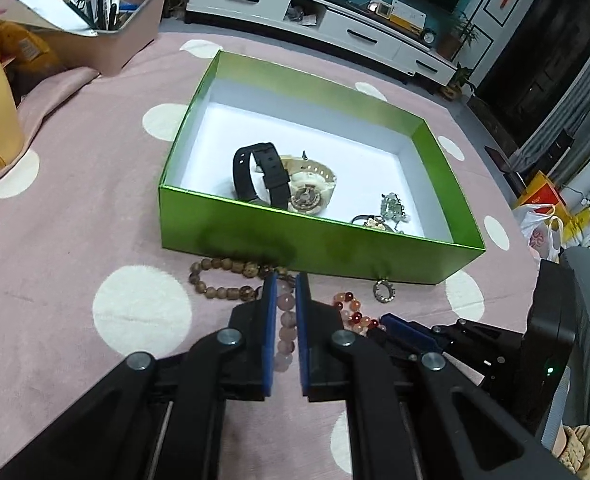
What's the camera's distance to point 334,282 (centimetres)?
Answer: About 24.9 centimetres from the camera.
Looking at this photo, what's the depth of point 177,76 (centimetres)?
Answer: The camera is 32.5 centimetres from point 177,76.
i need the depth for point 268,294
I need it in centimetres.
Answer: I'd estimate 10.5 centimetres.
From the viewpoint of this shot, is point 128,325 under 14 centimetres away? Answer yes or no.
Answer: No
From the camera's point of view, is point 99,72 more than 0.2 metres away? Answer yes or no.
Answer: Yes
